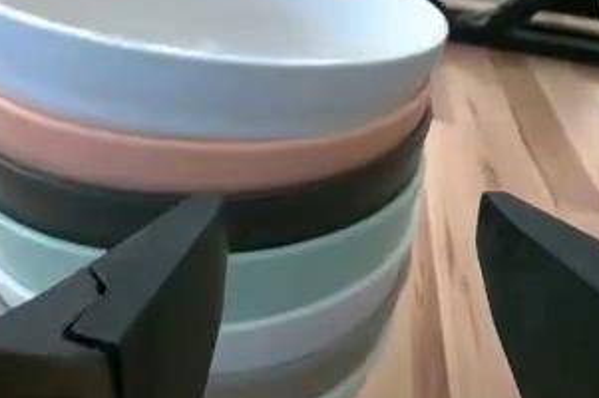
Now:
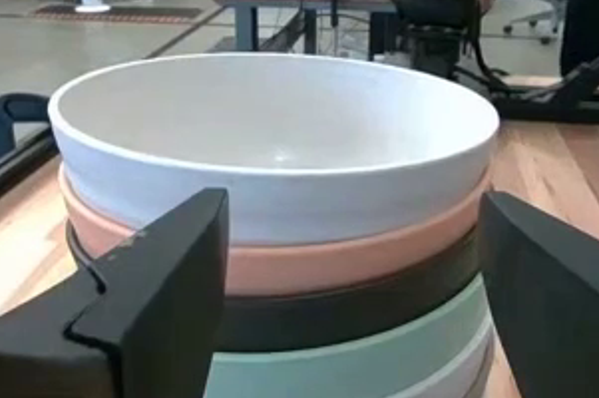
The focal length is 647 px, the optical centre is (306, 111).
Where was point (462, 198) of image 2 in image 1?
[402, 105]
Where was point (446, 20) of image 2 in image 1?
out of view
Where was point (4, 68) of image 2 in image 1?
out of view
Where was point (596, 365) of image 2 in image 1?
on the gripper
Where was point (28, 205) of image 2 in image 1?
out of view
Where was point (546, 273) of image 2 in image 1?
on the gripper
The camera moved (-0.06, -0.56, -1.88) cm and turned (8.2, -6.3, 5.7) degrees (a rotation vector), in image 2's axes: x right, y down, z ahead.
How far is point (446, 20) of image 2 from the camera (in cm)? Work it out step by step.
In image 1: out of view, so can't triangulate
Depth by eye ≈ 68.0 cm
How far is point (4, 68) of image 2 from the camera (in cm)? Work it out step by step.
In image 1: out of view, so can't triangulate
Depth by eye ≈ 392.2 cm
